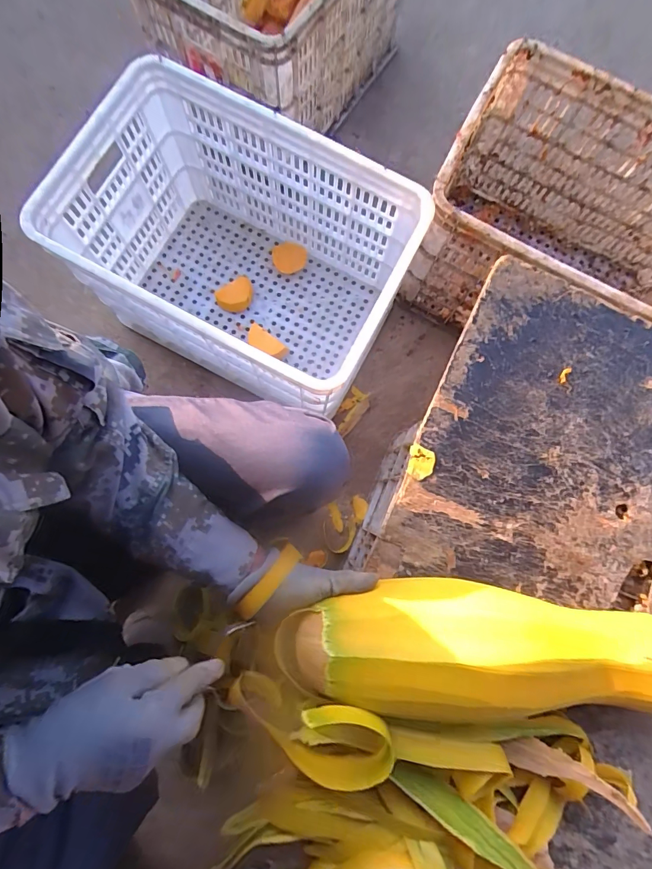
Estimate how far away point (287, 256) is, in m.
0.845
